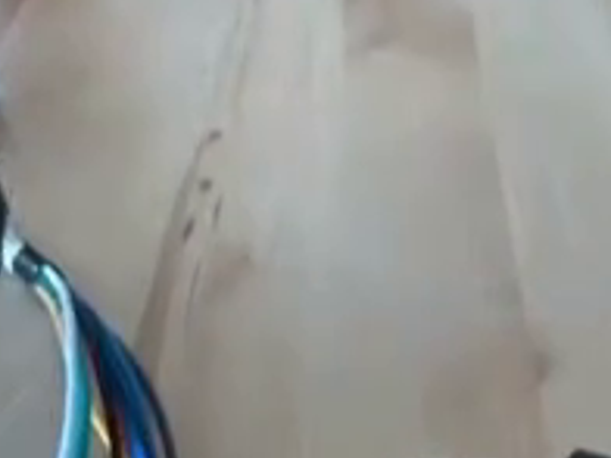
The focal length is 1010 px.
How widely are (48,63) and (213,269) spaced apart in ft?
0.491

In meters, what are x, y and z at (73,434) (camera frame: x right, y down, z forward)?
(-0.052, 0.047, 0.228)

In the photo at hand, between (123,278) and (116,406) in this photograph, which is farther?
(123,278)

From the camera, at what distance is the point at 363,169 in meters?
0.304

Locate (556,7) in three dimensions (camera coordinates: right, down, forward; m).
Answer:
(0.091, -0.079, 0.369)

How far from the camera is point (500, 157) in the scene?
29.9 cm

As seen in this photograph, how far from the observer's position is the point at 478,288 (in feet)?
0.834

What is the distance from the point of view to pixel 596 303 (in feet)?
0.799

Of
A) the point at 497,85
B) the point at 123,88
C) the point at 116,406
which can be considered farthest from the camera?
the point at 123,88

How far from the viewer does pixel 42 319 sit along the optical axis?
0.880 feet

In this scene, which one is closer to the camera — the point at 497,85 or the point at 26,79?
the point at 497,85

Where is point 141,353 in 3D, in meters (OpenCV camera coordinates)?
(-0.041, 0.031, 0.253)

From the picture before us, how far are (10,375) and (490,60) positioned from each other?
18.8 cm

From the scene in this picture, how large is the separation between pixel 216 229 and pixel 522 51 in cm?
12.8

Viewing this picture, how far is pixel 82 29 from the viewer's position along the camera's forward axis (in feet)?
1.337

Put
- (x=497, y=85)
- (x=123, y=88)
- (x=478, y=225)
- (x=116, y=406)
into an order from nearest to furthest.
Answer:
(x=116, y=406) → (x=478, y=225) → (x=497, y=85) → (x=123, y=88)

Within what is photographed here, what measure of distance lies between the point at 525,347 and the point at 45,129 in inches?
7.45

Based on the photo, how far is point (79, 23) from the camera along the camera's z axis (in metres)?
0.411

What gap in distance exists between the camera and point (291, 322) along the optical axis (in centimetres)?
25.4

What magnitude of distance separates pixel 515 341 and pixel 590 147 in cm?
8.5

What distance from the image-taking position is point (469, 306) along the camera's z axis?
249 millimetres

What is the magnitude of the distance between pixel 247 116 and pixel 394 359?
0.126 meters

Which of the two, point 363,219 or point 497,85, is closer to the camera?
point 363,219
